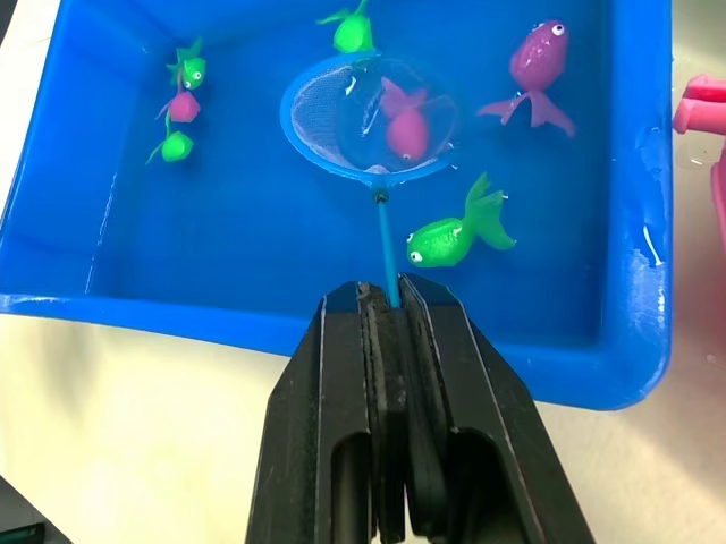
(1) From the camera's point of view, is the tub at pixel [103, 244] or the pink fish at pixel [406, 124] farther away? Answer in a sentence.
Solution: As for the pink fish at pixel [406, 124] and the tub at pixel [103, 244], the farther away is the tub.
(2) Compute the norm of the vector from the pink fish at pixel [406, 124] to the spot at [108, 345]. Use cm. Answer in a sentence.
Solution: A straight line from the pink fish at pixel [406, 124] to the spot at [108, 345] would be 23.7 centimeters long.
(3) For this image, determine the depth of the spot at [49, 351]. Use cm. Answer in a sentence.
Solution: The range from the camera to the spot at [49, 351] is 32.2 centimeters.
(4) between the spot at [488, 261] and the spot at [108, 345] which is further from camera
Answer in a sentence.
Solution: Seen from the camera, of the spot at [488, 261] and the spot at [108, 345] the further one is the spot at [108, 345].
(5) How far does the spot at [336, 306] sit from the tub at pixel [103, 244], in cm? Answer in a sentence.
Solution: The direct distance between the tub at pixel [103, 244] and the spot at [336, 306] works out to 25.5 centimeters.
(6) Estimate depth: the spot at [403, 173]. Use cm. Answer in a sentence.
Solution: Measured from the camera, the spot at [403, 173] is 15.8 centimeters away.
(7) Quick one: depth of the spot at [336, 306], in cm? Answer in a sentence.
Solution: The distance between the lens and the spot at [336, 306] is 7.8 centimeters.
